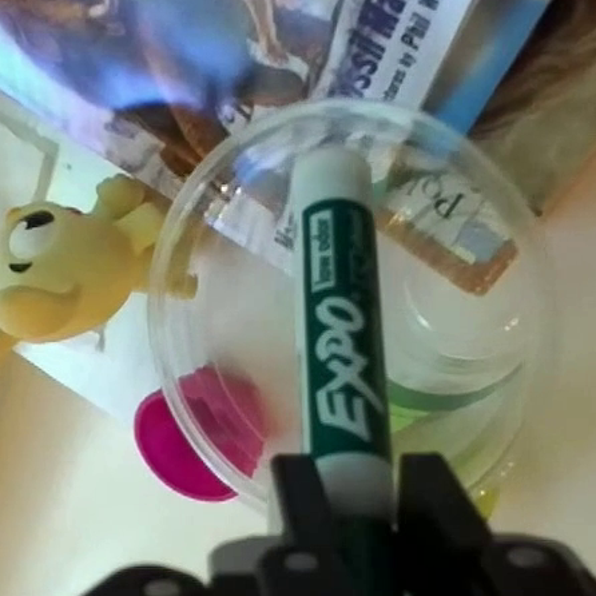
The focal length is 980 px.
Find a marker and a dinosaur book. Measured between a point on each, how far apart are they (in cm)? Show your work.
Marker: at (345, 388), depth ≈ 17.4 cm
Dinosaur book: at (155, 20), depth ≈ 29.5 cm
Gap in the image plane ≈ 11.8 cm
Depth gap = 29.5 - 17.4 = 12.1 cm
Total distance = sqrt(gap in the image plane^2 + depth gap^2) = sqrt(11.8^2 + 12.1^2) = 16.9 cm
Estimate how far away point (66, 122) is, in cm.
34.7
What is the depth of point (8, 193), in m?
0.429
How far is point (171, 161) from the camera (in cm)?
33.8
